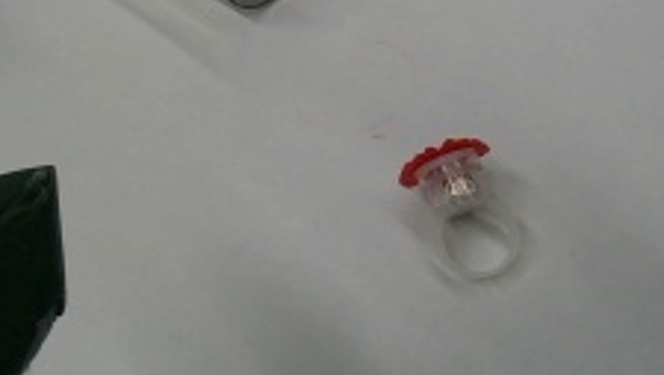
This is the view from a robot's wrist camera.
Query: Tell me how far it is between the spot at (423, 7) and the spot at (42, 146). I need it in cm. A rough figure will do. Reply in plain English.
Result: The estimated distance from the spot at (42, 146) to the spot at (423, 7) is 14 cm.
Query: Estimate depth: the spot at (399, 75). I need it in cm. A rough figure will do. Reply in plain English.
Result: In camera coordinates, the spot at (399, 75) has a depth of 20 cm.
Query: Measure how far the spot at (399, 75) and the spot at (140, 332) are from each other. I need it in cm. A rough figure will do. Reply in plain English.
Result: distance from the spot at (399, 75) to the spot at (140, 332) is roughly 11 cm
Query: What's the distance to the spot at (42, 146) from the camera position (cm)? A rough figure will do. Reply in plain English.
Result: Relative to the camera, the spot at (42, 146) sits at a depth of 22 cm.
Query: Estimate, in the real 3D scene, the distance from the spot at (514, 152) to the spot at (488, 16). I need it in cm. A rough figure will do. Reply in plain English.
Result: The real-world distance between the spot at (514, 152) and the spot at (488, 16) is approximately 6 cm.
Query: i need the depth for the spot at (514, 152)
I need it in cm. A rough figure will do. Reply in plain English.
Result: The spot at (514, 152) sits 17 cm from the camera.
